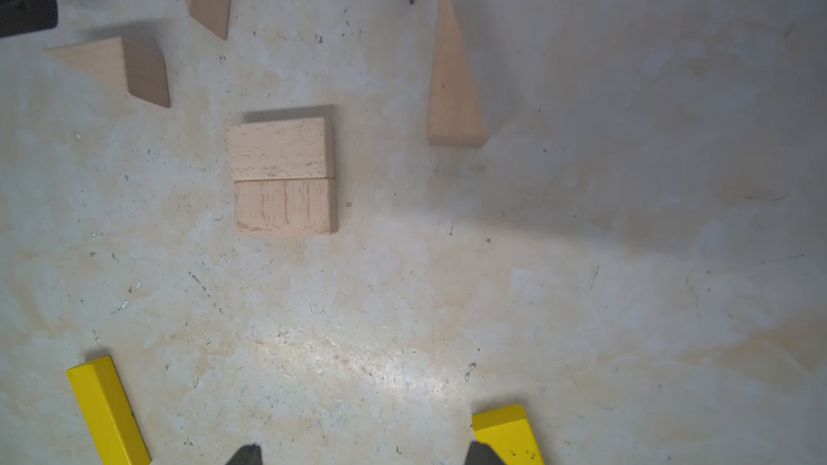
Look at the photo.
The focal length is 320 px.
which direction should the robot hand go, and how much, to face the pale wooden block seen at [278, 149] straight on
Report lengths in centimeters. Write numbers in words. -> left five centimetres; up six centimetres
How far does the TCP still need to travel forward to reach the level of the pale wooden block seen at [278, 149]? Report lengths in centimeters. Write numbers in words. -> twelve centimetres
